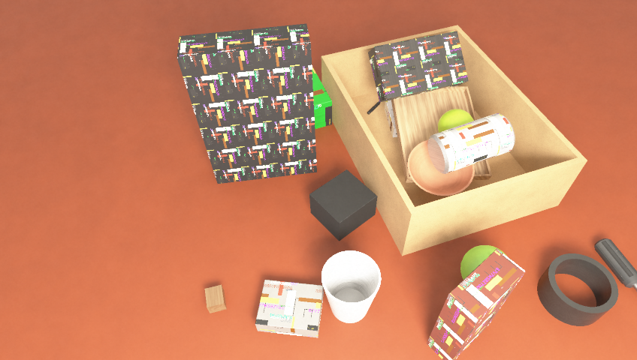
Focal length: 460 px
Q: camera to the surface at (354,197) distance pls
Use a full sentence.
A: The camera sees the surface at (354,197) at a depth of 29.7 inches.
Q: Does the block at pixel (215,298) lie farther from the camera than the box at pixel (474,304)? Reply YES or NO.
A: YES
Q: Estimate, in the real 3D scene, the distance from the surface at (455,293) to the block at pixel (215,298). Use a full sentence.
A: Measured in 3D, the distance from the surface at (455,293) to the block at pixel (215,298) is 13.9 inches.
Q: Is the surface at (455,293) out past 13 inches from the camera? Reply YES or NO.
A: YES
Q: What depth does the camera see the surface at (140,131) at? Use a full sentence.
A: The surface at (140,131) lies at roughly 37.2 inches from the camera.
Q: Say which is more distant from the camera: the surface at (495,190) or the surface at (550,205). Use a full sentence.
A: Looking at the surface at (495,190) and the surface at (550,205), the one further back is the surface at (550,205).
Q: Based on this photo, what's the distance between the box at pixel (474,304) and the surface at (140,131)? Use a full sentence.
A: From the box at pixel (474,304) to the surface at (140,131) it is 29.0 inches.
